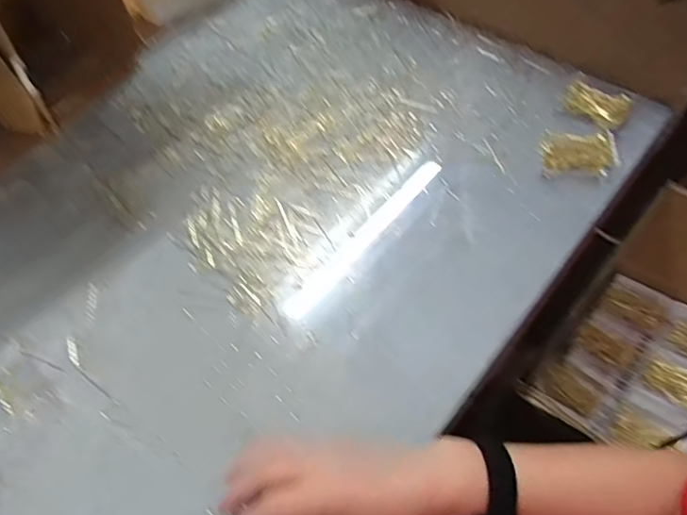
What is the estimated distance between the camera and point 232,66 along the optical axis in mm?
693

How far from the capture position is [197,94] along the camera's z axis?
67.1 cm

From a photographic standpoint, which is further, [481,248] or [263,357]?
[481,248]

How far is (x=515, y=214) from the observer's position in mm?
544

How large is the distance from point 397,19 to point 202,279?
0.461m

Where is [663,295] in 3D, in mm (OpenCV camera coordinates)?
(453, 54, 745)

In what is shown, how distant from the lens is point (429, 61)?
26.61 inches

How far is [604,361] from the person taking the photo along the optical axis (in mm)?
707

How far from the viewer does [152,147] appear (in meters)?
0.625

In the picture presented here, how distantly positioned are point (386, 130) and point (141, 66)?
0.346m

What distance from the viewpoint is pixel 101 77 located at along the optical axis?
2.304 ft

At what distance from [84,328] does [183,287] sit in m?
0.097

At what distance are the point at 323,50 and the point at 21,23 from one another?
402mm

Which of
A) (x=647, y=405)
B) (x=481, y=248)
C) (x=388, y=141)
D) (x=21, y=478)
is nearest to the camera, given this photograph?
(x=21, y=478)

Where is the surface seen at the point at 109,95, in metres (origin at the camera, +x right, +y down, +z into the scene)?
(-0.300, -0.208, 0.688)

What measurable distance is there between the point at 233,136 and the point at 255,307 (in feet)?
0.761

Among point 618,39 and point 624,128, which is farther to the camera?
point 624,128

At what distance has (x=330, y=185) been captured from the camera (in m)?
0.575

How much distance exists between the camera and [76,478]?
425mm

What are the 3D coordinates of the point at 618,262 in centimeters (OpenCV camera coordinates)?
(38.8, 0.7, 74.4)

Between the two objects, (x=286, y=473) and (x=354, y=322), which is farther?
(x=354, y=322)

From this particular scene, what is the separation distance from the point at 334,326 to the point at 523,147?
0.944ft

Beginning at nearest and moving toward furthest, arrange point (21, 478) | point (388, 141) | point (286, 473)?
point (286, 473), point (21, 478), point (388, 141)
